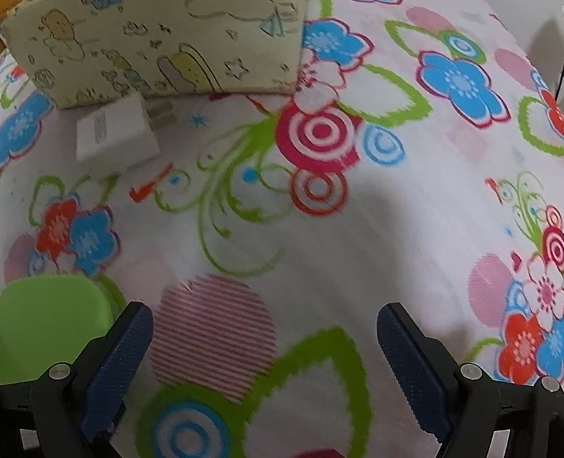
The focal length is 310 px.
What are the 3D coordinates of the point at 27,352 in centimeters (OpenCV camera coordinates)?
(-12.6, 6.4, 10.9)

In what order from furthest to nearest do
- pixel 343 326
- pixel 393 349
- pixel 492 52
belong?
pixel 492 52, pixel 343 326, pixel 393 349

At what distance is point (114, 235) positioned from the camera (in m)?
0.151

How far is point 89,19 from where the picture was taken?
0.392ft

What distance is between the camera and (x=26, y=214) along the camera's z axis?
0.160 meters

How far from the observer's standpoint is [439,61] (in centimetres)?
20.2

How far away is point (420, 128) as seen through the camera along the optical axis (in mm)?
172

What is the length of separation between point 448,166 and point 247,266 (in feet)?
0.413

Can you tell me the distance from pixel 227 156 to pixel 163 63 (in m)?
0.071

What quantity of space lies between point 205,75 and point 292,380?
17.0 cm

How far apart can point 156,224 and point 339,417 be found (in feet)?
0.420

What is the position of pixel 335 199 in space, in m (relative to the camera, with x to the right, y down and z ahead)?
(0.027, -0.015, 0.155)

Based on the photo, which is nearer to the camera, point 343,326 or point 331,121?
point 343,326

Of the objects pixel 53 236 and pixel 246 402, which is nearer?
pixel 246 402

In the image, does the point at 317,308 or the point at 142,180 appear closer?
the point at 317,308

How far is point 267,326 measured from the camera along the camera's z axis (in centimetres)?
13.2

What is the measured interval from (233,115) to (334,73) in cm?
7.7

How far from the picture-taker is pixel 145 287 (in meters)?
0.140

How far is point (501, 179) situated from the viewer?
0.516 feet

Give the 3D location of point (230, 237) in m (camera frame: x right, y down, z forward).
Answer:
(-0.025, 0.004, 0.149)

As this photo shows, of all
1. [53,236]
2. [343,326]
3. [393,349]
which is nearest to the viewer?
[393,349]

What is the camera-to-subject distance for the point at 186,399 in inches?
4.69

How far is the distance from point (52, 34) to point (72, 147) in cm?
8.3
